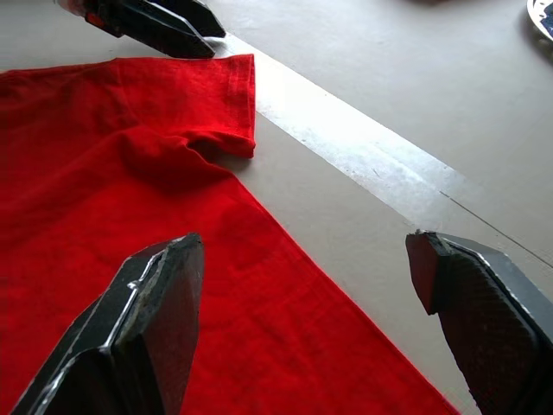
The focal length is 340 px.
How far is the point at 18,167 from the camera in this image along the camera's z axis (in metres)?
0.207

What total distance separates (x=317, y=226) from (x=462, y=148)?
12.5cm

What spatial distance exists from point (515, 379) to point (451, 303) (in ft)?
0.071

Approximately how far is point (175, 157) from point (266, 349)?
0.122 meters

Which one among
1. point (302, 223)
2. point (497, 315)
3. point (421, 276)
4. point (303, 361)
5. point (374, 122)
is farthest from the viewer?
point (374, 122)

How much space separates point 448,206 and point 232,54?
0.718 feet

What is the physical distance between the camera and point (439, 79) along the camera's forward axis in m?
0.284

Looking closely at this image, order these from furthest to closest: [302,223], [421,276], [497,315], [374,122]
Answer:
[374,122] > [302,223] > [421,276] > [497,315]

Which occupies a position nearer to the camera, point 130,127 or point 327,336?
point 327,336

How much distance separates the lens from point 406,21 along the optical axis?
1.112 feet

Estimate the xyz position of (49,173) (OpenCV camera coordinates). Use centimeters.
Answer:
(-13.9, -2.0, 20.4)

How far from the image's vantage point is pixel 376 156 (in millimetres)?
229

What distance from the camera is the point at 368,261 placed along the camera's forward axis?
0.179m

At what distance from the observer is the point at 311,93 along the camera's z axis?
0.270 meters

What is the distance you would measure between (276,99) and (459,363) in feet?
0.743

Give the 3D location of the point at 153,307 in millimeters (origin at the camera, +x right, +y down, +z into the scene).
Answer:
(-23, 19, 63)

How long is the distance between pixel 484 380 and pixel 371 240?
120 mm

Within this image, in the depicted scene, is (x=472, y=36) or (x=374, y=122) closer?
(x=374, y=122)

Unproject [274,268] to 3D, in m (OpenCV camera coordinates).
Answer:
(-0.001, 0.032, 0.177)

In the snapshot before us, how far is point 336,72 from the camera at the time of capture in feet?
0.944

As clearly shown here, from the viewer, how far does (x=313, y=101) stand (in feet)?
0.867

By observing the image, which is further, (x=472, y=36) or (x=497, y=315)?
(x=472, y=36)

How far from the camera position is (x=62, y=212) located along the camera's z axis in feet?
0.630
